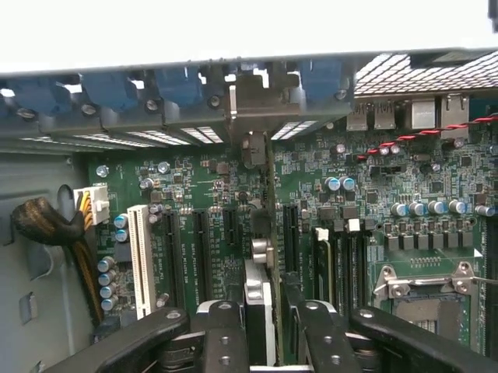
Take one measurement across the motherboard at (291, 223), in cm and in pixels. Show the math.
Real span: about 26.5 cm
Edges: (110, 209), (486, 239)
Span in pixels = sqrt((486 - 110)^2 + (239 - 209)^2) = 377 px
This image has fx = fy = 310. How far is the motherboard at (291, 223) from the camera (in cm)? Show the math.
Distance = focal length * real span / span in pixels = 310 * 26.5 / 377 = 21.8 cm
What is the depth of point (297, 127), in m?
0.127
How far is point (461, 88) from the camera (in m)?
0.170
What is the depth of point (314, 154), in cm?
20.8
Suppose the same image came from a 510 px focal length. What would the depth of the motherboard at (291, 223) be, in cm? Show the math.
Distance = focal length * real span / span in pixels = 510 * 26.5 / 377 = 35.8 cm
